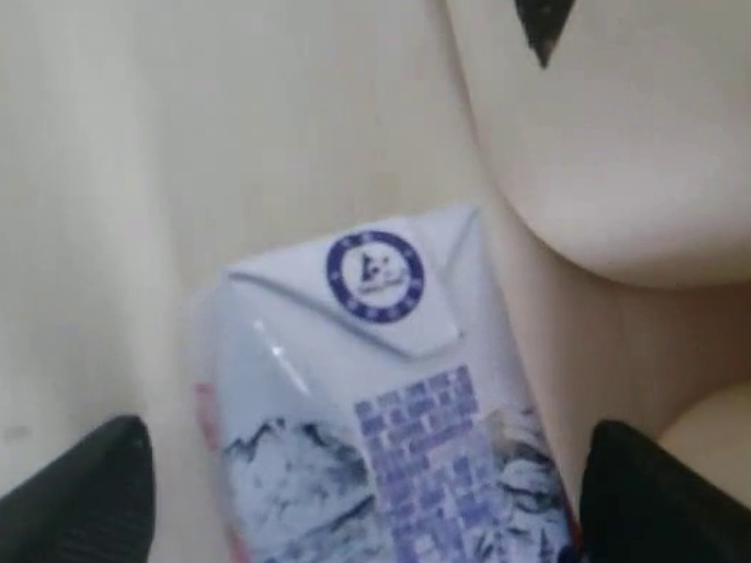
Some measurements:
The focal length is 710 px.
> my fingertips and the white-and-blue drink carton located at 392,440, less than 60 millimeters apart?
Yes.
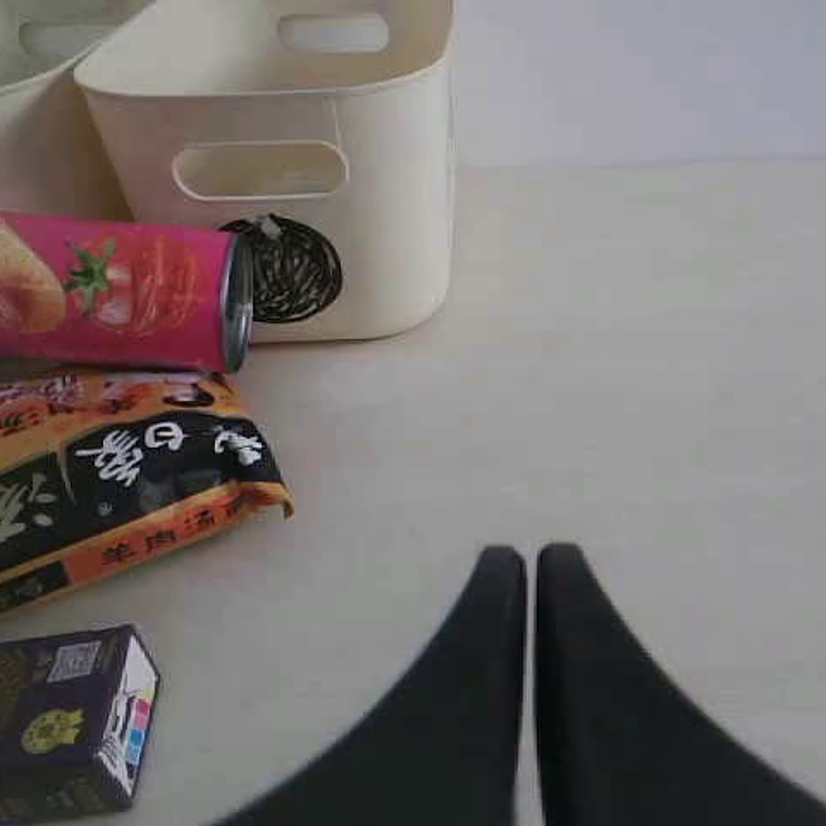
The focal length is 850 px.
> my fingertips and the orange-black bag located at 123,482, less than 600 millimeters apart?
Yes.
